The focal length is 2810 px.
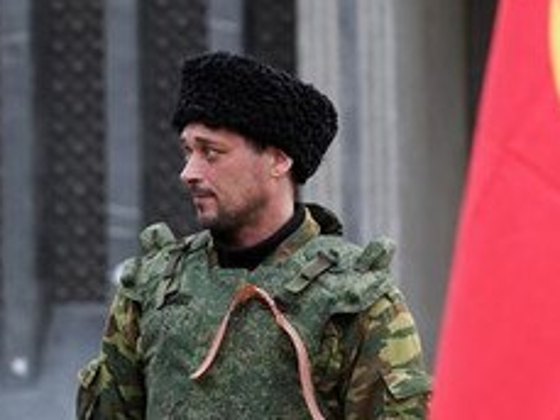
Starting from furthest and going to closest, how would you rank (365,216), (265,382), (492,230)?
(365,216) → (265,382) → (492,230)

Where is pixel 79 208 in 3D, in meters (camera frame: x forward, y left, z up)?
(13.87, 0.99, 0.01)

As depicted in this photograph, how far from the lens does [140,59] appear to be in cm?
1365

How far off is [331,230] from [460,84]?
895cm

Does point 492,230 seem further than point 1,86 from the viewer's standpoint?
No

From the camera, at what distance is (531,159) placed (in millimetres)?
2679

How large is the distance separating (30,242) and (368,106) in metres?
1.97

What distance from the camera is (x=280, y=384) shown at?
4901 mm

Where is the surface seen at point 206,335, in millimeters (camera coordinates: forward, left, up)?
(4931, 129, -221)

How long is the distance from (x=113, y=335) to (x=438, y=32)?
8663mm

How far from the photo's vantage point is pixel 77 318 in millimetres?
13839

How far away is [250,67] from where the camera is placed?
4.96 metres

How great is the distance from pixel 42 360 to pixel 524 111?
37.1 ft

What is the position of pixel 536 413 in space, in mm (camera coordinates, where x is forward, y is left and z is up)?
(2639, -240, -191)

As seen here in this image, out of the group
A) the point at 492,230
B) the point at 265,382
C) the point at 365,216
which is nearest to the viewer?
the point at 492,230

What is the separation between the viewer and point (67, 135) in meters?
13.8

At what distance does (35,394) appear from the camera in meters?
13.7

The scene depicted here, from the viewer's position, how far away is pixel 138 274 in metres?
5.12

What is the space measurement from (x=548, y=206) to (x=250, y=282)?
2.31 metres

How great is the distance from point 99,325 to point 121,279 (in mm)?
8654

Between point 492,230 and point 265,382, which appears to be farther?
point 265,382

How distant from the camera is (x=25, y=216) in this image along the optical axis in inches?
545
